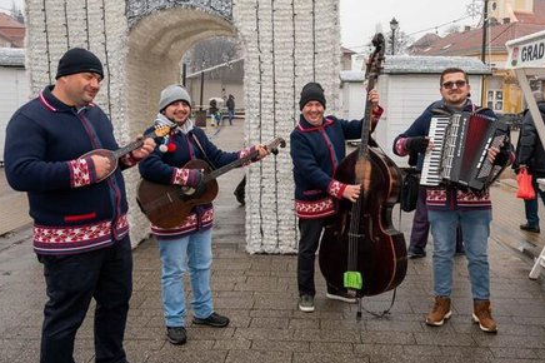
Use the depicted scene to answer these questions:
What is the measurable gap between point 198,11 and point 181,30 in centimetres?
122

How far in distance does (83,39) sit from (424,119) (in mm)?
3703

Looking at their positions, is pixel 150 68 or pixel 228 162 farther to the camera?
pixel 150 68

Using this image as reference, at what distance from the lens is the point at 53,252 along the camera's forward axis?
295cm

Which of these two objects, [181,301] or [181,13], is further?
[181,13]

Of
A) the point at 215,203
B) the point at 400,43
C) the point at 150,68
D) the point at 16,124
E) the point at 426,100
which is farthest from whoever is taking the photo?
the point at 400,43

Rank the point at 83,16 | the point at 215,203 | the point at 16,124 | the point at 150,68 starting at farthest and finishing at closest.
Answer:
the point at 215,203, the point at 150,68, the point at 83,16, the point at 16,124

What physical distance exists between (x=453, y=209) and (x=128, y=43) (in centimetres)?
381

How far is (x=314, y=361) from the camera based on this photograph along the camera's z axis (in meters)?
3.58

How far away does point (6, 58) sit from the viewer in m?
13.1

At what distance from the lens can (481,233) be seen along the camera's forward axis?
3.86 m

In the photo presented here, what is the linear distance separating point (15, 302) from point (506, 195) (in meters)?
8.07

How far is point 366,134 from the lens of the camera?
3817mm

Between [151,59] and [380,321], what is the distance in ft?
14.8

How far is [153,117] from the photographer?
735 centimetres

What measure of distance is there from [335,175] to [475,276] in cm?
127

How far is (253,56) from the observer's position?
5.73 meters

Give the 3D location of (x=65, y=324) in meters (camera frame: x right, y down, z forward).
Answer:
(-1.11, 0.77, 3.04)

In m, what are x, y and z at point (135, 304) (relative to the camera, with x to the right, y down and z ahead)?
(-1.12, 1.02, 4.62)

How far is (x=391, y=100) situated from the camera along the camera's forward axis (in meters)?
11.8

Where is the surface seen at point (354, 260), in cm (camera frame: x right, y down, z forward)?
(60, 57, 392)

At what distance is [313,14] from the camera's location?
5569 mm

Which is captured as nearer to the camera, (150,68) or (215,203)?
(150,68)
